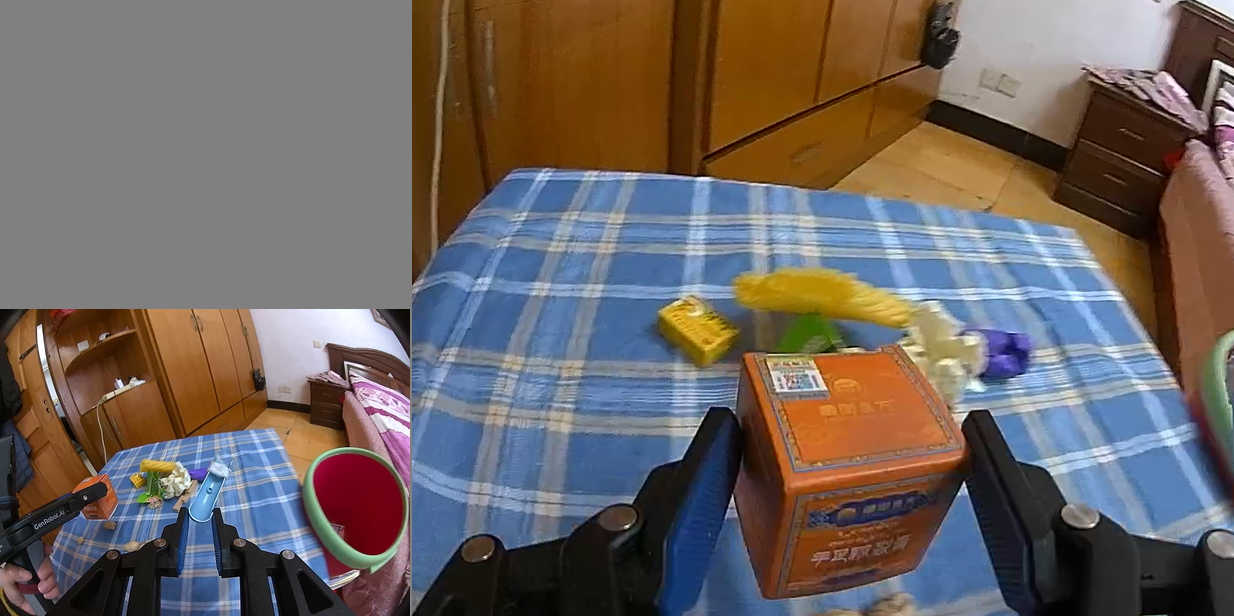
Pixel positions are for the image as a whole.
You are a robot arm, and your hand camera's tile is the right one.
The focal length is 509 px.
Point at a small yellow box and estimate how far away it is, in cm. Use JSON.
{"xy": [697, 330], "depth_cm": 27.4}
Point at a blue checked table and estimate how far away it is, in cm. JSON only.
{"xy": [533, 388], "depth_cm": 23.4}
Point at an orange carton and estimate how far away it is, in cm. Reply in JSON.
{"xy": [850, 470], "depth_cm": 9.4}
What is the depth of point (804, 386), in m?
0.11
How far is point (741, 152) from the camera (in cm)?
99.8
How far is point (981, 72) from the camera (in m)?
2.09
